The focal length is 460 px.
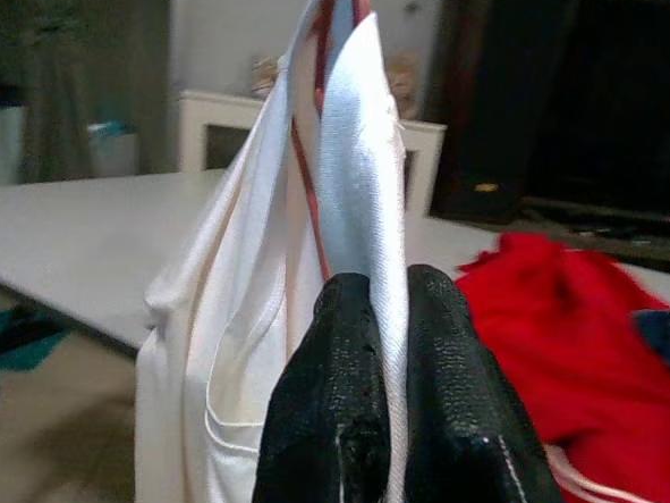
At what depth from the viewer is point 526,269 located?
0.58 meters

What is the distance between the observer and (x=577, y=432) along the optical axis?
0.29 metres

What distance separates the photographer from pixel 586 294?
0.51 metres

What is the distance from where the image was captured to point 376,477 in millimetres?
59

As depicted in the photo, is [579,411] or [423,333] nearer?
[423,333]

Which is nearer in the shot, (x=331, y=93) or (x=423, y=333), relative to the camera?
(x=423, y=333)

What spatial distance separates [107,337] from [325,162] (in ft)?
1.12

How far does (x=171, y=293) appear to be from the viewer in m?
0.30

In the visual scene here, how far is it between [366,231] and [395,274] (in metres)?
0.01

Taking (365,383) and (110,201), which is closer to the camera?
(365,383)

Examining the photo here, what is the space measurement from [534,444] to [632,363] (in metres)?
0.41

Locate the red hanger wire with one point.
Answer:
[310, 190]

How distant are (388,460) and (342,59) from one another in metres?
0.08

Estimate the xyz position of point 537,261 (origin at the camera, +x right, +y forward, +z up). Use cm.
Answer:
(26.8, 59.8, -1.3)

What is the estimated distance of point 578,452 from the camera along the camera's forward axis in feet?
0.89

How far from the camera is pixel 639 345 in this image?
1.382 ft

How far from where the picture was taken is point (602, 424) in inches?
11.71

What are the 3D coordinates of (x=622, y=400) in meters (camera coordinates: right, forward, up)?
(0.211, 0.333, -0.108)
